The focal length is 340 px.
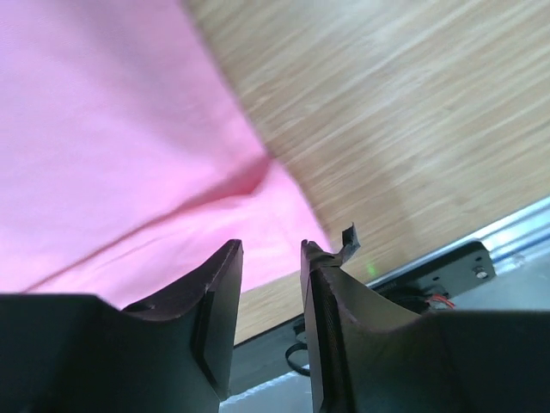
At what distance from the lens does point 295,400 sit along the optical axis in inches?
20.87

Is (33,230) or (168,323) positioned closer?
(168,323)

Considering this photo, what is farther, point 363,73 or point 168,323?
point 363,73

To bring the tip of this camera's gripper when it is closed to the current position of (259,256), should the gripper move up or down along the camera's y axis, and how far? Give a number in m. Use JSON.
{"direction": "down", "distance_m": 0.021}

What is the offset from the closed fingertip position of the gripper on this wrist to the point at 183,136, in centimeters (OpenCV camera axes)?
(-4.6, -5.5, 2.7)

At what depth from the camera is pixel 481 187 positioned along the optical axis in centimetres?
24.6

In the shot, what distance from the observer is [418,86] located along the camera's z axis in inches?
7.08

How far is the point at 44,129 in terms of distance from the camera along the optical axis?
16.1 cm

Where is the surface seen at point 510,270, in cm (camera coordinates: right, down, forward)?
(23.9, 6.6, 34.0)

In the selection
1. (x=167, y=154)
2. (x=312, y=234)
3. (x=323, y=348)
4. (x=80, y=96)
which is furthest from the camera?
(x=312, y=234)

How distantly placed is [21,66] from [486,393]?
0.608 ft

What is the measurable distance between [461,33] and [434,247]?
0.183m

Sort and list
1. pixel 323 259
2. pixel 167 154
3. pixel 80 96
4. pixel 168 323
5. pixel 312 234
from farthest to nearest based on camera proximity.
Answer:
pixel 312 234 → pixel 167 154 → pixel 80 96 → pixel 323 259 → pixel 168 323

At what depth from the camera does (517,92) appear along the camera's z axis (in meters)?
0.193

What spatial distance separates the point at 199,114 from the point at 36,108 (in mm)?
74

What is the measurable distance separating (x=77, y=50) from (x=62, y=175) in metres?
0.071

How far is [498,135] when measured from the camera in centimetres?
21.4

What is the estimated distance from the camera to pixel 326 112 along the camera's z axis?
0.181 meters

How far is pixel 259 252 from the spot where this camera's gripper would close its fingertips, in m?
0.109

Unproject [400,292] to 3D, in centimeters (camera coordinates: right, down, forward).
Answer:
(11.4, 8.0, 30.9)

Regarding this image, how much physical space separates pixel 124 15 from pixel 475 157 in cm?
21.9

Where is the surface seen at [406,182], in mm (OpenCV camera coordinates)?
(89, -16, 230)

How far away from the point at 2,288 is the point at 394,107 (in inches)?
11.24

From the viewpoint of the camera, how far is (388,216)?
25.2 cm

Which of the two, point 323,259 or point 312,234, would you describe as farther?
point 312,234

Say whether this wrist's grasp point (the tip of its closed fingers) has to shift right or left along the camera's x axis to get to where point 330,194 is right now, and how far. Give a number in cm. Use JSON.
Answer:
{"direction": "right", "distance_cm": 3.9}

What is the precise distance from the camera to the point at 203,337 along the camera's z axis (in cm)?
7.4
